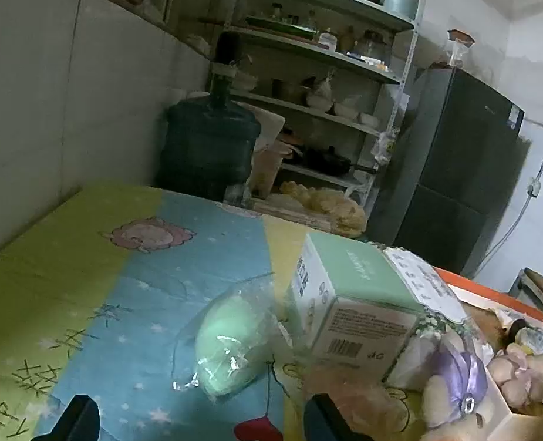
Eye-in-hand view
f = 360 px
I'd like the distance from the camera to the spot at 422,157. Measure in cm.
It's roughly 189.5 centimetres from the lens.
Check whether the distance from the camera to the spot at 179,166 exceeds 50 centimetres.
yes
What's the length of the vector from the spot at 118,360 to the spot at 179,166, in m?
Estimated: 0.849 metres.
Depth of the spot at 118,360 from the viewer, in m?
0.186 metres, roughly.
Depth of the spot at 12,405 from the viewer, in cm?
Roughly 13.0 centimetres from the viewpoint.
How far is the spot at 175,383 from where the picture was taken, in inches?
Maybe 7.2 inches.
